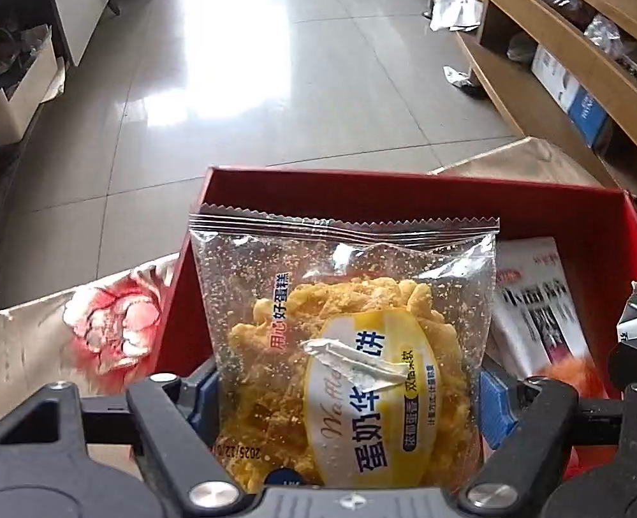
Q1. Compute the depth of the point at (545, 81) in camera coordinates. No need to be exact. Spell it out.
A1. seventy-three centimetres

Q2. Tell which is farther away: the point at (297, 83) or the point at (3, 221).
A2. the point at (297, 83)

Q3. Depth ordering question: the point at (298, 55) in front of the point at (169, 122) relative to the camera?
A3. no

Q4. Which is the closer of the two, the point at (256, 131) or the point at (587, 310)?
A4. the point at (587, 310)

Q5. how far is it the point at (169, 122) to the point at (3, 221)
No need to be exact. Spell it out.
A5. forty-one centimetres

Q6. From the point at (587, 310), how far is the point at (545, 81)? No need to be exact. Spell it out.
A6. sixty centimetres

